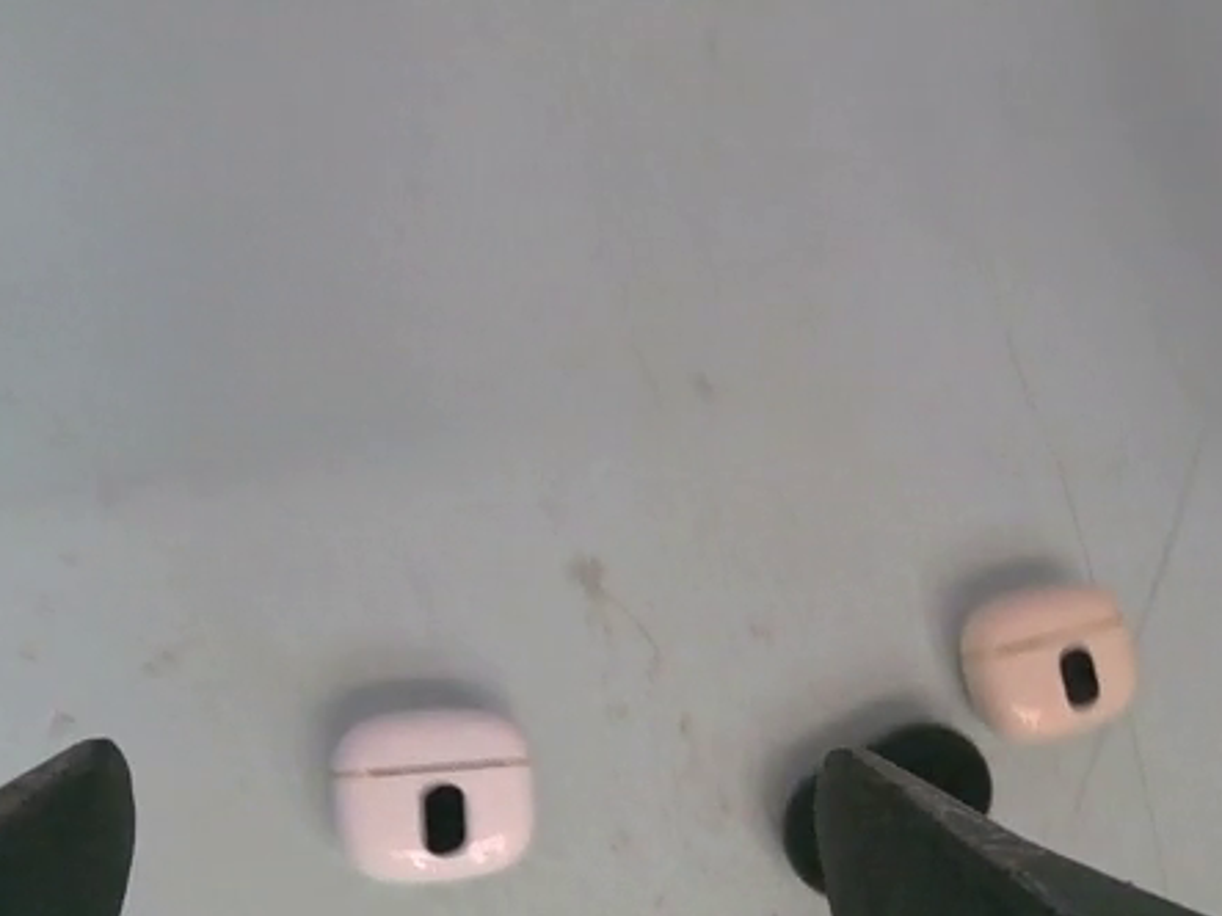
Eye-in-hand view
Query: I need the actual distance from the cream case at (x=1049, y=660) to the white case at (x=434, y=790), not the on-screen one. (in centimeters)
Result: 18.9 cm
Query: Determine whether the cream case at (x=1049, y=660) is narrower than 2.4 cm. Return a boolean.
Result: false
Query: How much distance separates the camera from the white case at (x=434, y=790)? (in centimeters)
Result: 30.8 cm
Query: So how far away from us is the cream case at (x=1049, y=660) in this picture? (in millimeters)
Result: 351 mm
